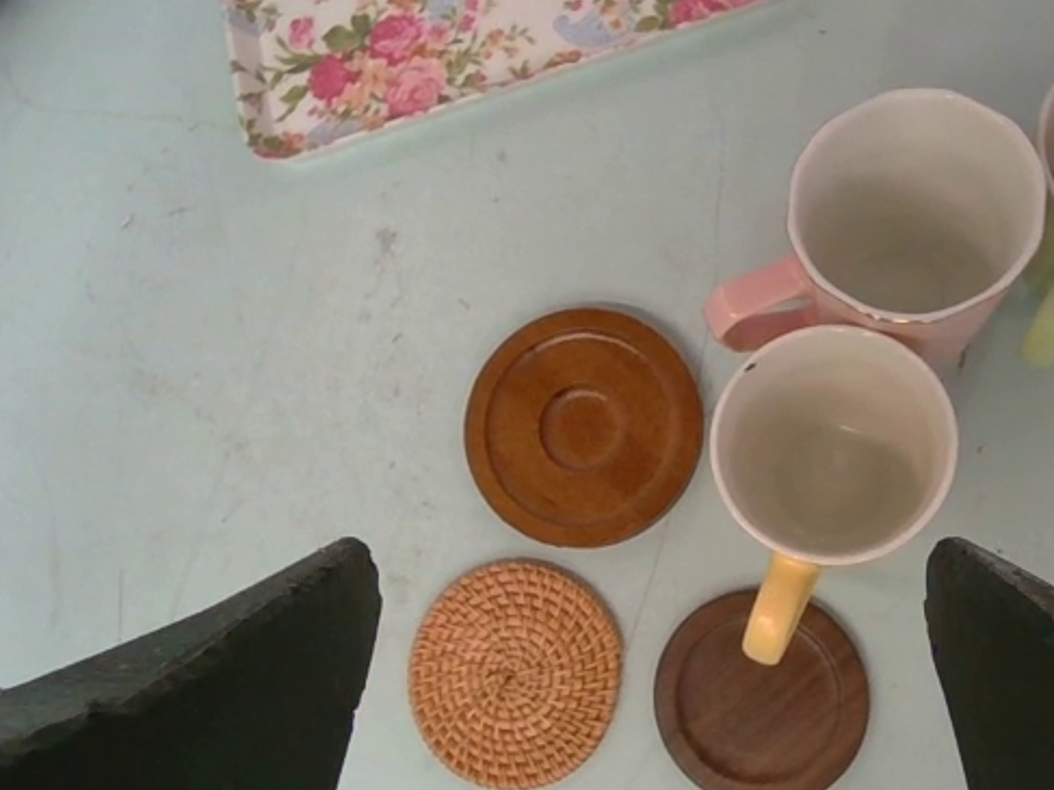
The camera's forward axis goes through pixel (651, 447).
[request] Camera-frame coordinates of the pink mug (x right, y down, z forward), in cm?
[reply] (9.7, -9.8, 33.4)
